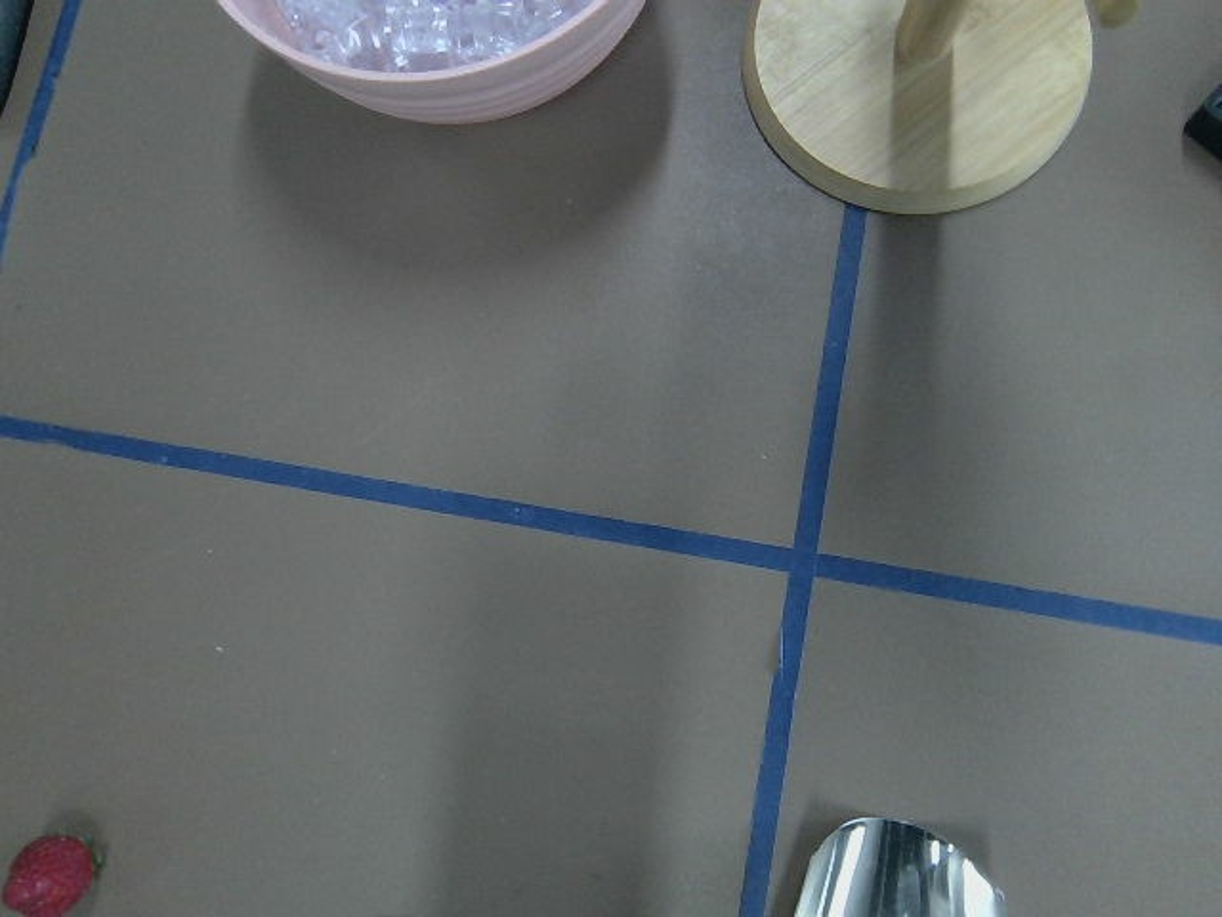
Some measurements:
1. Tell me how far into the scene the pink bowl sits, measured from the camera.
Approx. 341 mm.
